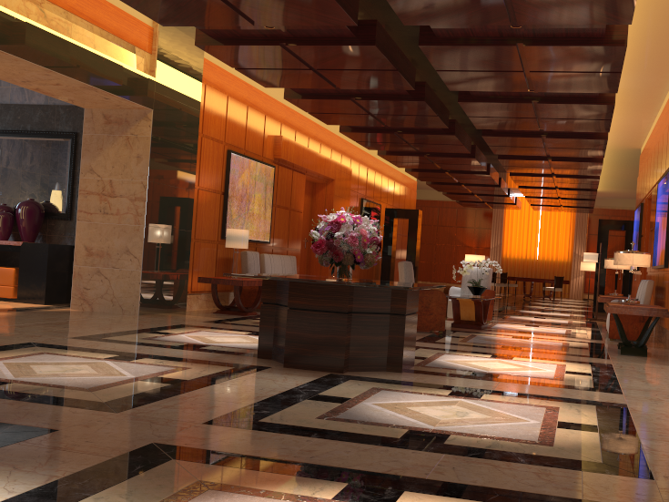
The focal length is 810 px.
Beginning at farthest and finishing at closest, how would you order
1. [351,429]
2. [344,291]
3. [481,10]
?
[481,10], [344,291], [351,429]

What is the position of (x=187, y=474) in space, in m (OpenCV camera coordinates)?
(-0.60, 0.91, 3.34)

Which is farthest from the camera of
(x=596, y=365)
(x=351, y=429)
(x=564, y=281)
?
(x=564, y=281)

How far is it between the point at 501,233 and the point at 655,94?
19635mm

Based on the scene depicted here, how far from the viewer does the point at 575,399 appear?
19.4 feet

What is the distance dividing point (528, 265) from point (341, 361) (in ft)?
90.7

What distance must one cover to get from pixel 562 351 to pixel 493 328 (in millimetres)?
3085

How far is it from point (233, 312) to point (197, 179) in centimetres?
207

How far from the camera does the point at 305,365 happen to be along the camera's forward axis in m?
6.63

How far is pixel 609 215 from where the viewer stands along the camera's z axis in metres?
32.2

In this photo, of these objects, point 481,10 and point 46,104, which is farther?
point 46,104

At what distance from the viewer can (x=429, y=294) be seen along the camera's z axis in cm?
1095

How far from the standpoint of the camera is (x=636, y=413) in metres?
5.47

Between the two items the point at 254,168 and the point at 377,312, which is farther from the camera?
the point at 254,168

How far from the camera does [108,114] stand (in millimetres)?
11094

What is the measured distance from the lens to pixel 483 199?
26.7 meters

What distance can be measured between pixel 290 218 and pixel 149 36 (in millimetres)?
6025

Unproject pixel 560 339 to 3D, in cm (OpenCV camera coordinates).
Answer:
(324, 127, 1140)

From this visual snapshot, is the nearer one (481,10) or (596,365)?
(481,10)

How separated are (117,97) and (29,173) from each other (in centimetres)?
327

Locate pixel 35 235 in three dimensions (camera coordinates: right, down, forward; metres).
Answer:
(-4.46, -0.23, 12.36)

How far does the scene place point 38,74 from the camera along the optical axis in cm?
913

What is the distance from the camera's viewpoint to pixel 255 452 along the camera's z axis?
3765mm
